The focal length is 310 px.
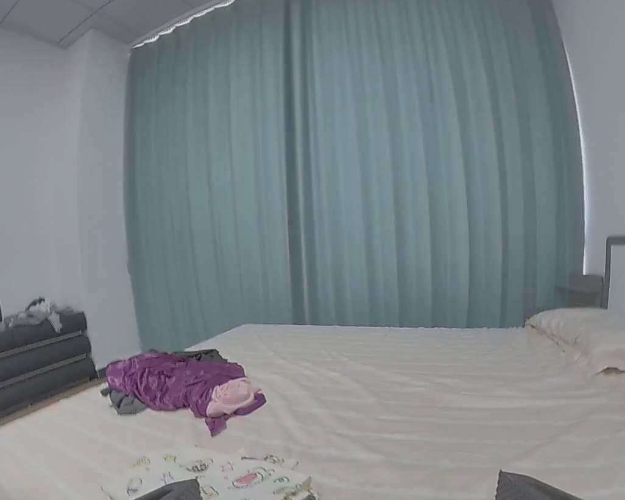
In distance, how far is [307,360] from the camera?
1.044 m

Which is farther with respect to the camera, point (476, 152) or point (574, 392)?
point (476, 152)

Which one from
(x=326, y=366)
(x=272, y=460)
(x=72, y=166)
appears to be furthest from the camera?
(x=72, y=166)

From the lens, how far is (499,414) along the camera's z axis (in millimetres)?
539

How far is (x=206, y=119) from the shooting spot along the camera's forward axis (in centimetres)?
230.2

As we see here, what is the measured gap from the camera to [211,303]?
7.485 feet

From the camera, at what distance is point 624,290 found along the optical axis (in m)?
1.017

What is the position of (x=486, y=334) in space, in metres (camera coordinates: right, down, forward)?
(0.782, 0.350, 1.252)

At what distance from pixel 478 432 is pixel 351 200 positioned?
62.29 inches

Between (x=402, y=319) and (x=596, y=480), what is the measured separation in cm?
153.6

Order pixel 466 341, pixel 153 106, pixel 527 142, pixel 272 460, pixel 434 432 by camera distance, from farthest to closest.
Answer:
pixel 153 106 → pixel 527 142 → pixel 466 341 → pixel 434 432 → pixel 272 460

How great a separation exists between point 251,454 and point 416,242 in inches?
61.13

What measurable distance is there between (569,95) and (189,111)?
2565mm

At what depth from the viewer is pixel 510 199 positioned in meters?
1.629

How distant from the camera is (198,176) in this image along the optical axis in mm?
2319

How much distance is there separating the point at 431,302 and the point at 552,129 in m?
1.276

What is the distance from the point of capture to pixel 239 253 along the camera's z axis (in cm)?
220.0

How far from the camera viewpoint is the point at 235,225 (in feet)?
7.253

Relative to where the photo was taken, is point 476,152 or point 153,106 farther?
point 153,106

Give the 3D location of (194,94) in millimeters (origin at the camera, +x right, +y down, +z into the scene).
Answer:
(-907, -1218, 2344)

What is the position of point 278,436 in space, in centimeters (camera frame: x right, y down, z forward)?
(-7.4, 36.3, 55.0)

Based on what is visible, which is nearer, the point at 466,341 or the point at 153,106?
the point at 466,341

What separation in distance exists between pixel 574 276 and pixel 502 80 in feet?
4.033
